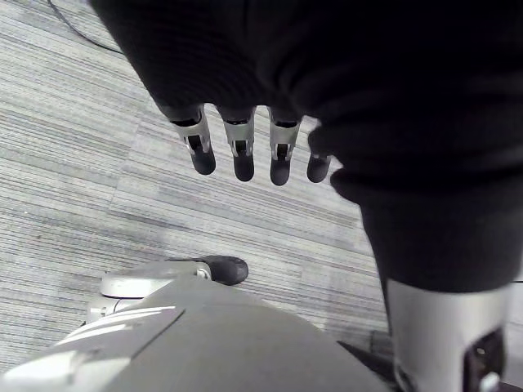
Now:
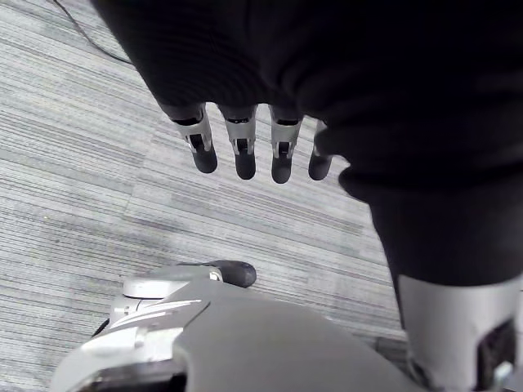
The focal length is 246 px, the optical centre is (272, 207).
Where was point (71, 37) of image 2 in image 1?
[51, 23]
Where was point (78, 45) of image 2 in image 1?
[59, 32]
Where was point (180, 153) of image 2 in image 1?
[167, 144]
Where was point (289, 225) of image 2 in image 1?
[282, 219]
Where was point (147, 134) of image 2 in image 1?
[132, 124]
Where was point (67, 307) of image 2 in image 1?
[51, 305]
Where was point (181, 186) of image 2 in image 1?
[168, 179]
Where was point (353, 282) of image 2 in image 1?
[347, 275]
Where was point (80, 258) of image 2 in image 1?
[63, 254]
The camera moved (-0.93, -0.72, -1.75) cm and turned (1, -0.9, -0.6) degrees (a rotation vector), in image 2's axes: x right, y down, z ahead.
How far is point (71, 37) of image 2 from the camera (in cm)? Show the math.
In image 1: (51, 23)
Lens distortion: too large to triangulate
Depth by eye ≈ 55.5 cm
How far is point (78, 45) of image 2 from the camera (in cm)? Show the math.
In image 1: (59, 32)
Lens distortion: too large to triangulate
Depth by eye ≈ 55.6 cm
